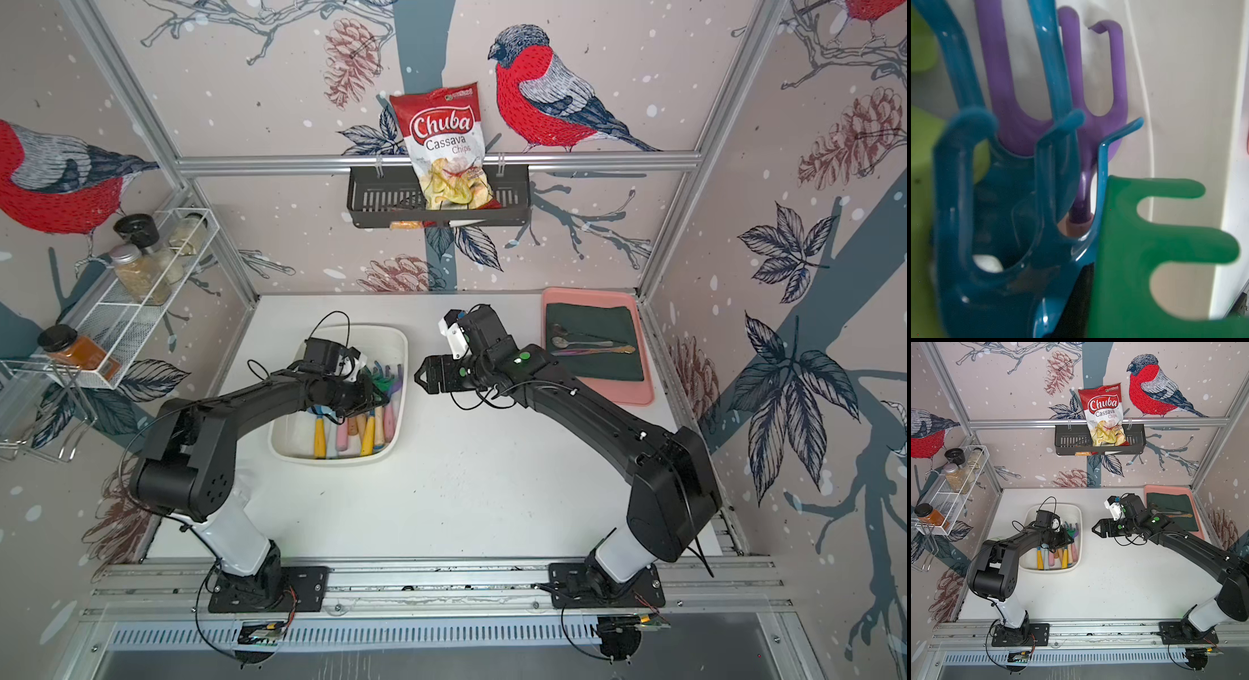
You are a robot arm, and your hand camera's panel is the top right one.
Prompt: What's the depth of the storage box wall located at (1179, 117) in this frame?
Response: about 3.6 inches

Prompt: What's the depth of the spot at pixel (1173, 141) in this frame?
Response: about 3.8 inches

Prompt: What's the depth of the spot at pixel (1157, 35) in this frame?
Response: about 3.7 inches

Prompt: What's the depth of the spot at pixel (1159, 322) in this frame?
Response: about 2.3 inches

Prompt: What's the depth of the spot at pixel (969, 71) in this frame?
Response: about 2.8 inches

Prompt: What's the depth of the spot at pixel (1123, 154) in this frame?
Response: about 4.7 inches

